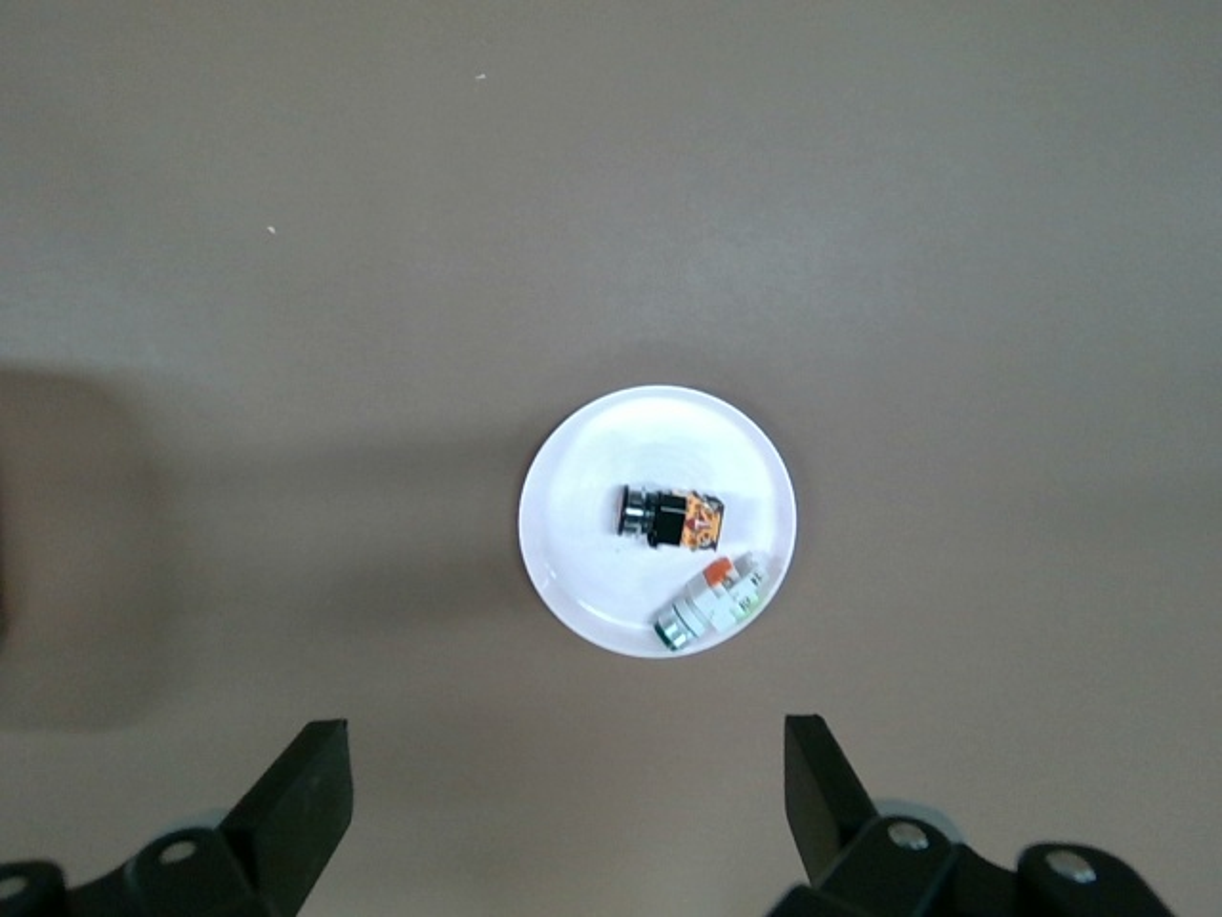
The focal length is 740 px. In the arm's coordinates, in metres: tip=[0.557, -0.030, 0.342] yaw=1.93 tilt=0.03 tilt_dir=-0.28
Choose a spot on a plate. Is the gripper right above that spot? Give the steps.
Plate: pixel (663, 438)
Going straight down, the gripper lands at: (602, 479)
Offset right in the picture: about 0.042 m
Offset up in the picture: about 0.028 m
Picture right, in the arm's axes = (cos(yaw), sin(yaw)) = (cos(1.93), sin(1.93)) = (-0.352, 0.936)
Picture up, in the arm's axes = (-sin(yaw), cos(yaw)) = (-0.936, -0.352)
Move = offset right * picture right + offset up * picture up = 0.042 * (-0.352, 0.936) + 0.028 * (-0.936, -0.352) = (-0.041, 0.029) m
New position = tip + move = (0.557, -0.030) + (-0.041, 0.029) = (0.516, -0.001) m
Length of the move = sqrt((-0.041)^2 + 0.029^2) = 0.050 m
Lined up (within 0.02 m)? 0.050 >= 0.02, so no
